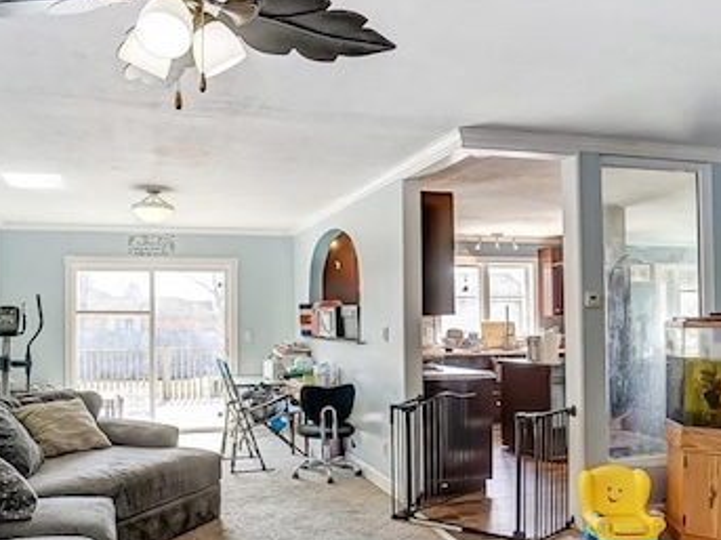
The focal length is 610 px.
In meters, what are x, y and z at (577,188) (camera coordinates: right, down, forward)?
(1.38, -0.51, 4.18)

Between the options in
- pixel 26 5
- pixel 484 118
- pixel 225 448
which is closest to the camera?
pixel 26 5

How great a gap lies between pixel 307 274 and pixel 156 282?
1955 mm

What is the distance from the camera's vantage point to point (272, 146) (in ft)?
13.2

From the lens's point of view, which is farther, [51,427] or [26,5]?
[51,427]

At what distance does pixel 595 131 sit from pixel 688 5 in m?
1.66

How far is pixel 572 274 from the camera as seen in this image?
4169mm

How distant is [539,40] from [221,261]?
5674 millimetres

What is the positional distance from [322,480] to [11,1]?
4.35m

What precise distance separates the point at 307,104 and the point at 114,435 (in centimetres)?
262

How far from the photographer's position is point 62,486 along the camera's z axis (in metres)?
3.01

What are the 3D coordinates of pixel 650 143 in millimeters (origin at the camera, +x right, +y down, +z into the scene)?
(1889, -812, 4351)

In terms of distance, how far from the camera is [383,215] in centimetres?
503

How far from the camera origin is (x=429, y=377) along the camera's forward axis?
16.2 feet

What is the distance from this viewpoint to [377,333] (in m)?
5.12

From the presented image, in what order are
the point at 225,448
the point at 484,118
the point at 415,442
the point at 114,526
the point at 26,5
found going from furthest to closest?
the point at 225,448 → the point at 415,442 → the point at 484,118 → the point at 114,526 → the point at 26,5

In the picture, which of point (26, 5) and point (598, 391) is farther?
point (598, 391)

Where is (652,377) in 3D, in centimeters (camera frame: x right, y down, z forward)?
(200, 76, 442)

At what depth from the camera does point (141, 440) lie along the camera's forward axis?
404 centimetres

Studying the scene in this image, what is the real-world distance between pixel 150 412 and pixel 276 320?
1.98 meters

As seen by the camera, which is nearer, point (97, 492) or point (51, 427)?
point (97, 492)

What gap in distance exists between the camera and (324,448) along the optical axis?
18.5ft

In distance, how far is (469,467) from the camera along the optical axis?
189 inches
